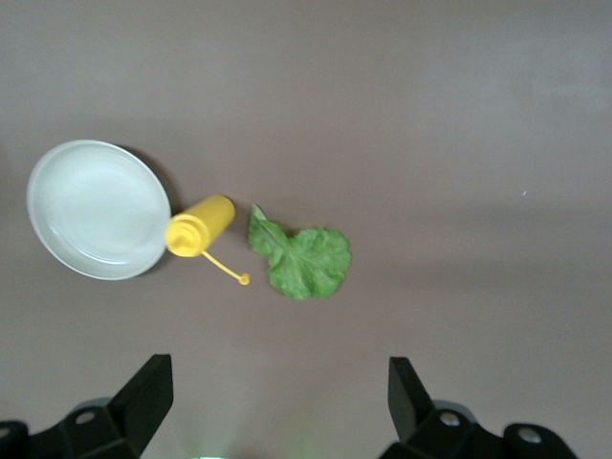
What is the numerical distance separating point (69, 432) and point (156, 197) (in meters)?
0.452

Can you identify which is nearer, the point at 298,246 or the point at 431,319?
the point at 298,246

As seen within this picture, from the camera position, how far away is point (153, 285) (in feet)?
1.846

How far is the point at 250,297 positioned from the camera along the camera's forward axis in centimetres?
56.4

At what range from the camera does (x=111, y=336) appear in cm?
58.9

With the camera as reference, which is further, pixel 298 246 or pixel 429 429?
pixel 298 246

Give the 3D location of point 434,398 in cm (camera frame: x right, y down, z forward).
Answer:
(20.8, 27.5, 60.4)

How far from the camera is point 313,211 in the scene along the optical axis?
0.523 meters

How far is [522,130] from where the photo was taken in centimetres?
48.6

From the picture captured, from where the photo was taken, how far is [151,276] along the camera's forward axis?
55.9 cm

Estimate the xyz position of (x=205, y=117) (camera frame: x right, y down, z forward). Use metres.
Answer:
(-0.137, -0.152, 0.491)

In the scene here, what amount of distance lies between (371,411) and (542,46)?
0.586 meters

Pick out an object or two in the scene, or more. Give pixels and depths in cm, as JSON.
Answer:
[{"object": "lettuce", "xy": [305, 260], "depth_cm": 52.9}]

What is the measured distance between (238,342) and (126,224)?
24.7 centimetres

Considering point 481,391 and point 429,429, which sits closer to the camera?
point 429,429

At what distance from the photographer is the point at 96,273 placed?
0.538 meters

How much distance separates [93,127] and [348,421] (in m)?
0.599

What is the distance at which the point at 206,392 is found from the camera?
614 mm
